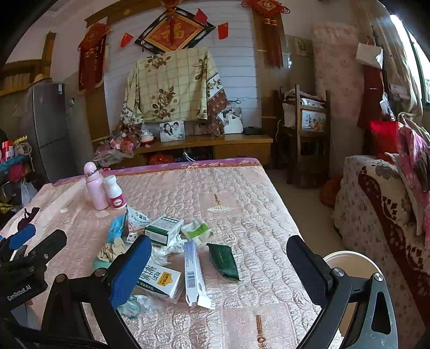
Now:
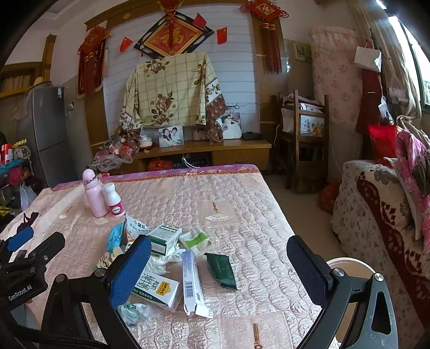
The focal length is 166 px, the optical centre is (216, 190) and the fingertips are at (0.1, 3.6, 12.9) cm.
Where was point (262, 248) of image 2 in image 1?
[264, 239]
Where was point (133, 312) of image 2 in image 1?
[134, 304]
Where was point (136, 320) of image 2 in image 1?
[137, 312]
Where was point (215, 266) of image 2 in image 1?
[218, 256]
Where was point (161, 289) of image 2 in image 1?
[162, 279]
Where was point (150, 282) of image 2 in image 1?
[151, 272]
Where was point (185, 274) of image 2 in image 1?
[187, 264]
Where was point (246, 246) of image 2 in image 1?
[248, 237]
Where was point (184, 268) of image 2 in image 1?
[186, 258]
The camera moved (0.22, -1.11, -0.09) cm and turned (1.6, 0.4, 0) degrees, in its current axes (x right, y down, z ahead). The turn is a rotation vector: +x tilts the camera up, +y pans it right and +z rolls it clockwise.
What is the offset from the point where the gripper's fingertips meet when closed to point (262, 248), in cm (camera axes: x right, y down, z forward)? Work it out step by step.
Same point in image 1: (264, 239)
Lens distortion: small
With the camera's turn undone = (264, 239) rotated by (-1.6, -0.4, 0) degrees = (263, 244)
Disparity in y = 244 - 248 = -4 px, too small to triangulate
Depth ≈ 33.4 cm
Right of the camera ≈ 9.8 cm
Down from the camera ≈ 12.7 cm
From the fingertips = (right, down, depth) - fingertips = (9.8, 12.7, 33.4) - (0.1, 3.6, 12.9) = (9.7, 9.1, 20.5) cm
Between the fingers? no
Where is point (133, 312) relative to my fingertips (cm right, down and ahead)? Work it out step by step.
Same point in image 1: (134, 304)
Lens distortion: too large to triangulate
Depth ≈ 18.1 cm
Right of the camera ≈ -12.8 cm
Down from the camera ≈ 19.0 cm
From the fingertips = (right, down, depth) - fingertips = (-12.8, 19.0, 18.1) - (0.1, 3.6, 12.9) = (-12.9, 15.4, 5.2) cm
Between the fingers? no
